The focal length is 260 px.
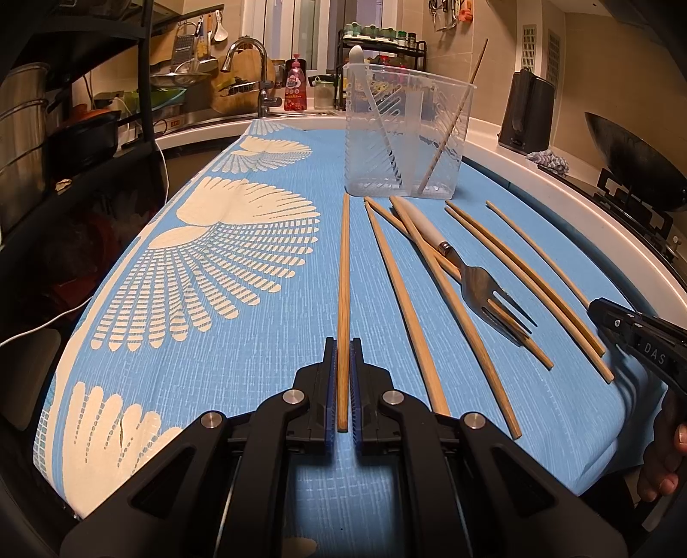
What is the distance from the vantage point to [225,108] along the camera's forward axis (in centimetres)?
93.7

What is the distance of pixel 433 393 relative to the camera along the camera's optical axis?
0.11 meters

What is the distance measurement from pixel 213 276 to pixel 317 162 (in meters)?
0.30

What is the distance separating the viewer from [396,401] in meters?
0.07

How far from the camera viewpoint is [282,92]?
96.4cm

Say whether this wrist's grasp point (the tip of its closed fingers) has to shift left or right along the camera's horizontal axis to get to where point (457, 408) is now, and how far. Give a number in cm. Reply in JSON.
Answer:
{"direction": "right", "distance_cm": 5.3}

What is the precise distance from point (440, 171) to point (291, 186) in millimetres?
186

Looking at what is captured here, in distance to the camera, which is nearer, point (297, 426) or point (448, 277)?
point (297, 426)

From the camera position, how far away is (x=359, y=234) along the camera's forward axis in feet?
0.74

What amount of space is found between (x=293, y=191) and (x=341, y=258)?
14.6 centimetres

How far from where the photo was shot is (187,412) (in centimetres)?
9.3

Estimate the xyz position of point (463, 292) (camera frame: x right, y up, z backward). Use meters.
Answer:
(0.081, -0.009, -0.165)

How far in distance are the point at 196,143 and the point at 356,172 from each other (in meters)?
0.62

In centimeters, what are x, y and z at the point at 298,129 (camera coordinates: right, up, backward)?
(-12.2, 40.1, -61.8)

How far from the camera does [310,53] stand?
960 mm

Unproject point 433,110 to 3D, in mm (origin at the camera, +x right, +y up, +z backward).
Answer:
(100, 189, -241)

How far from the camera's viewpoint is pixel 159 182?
615 millimetres

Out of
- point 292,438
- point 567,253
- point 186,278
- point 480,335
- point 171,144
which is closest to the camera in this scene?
point 292,438

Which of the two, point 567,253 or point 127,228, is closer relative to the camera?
point 567,253

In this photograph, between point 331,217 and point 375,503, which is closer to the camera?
point 375,503

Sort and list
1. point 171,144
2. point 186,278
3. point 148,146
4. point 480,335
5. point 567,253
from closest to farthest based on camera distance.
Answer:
1. point 480,335
2. point 186,278
3. point 567,253
4. point 148,146
5. point 171,144

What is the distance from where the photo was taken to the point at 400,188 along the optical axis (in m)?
0.30

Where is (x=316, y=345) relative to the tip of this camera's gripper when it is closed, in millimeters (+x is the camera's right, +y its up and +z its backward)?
(-14, 0, -4)

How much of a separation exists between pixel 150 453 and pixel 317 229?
206 mm

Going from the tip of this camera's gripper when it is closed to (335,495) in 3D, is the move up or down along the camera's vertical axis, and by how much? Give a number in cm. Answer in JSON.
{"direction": "down", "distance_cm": 4.6}

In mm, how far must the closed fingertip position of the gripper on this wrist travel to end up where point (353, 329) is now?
16

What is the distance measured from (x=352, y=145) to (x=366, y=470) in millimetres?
285
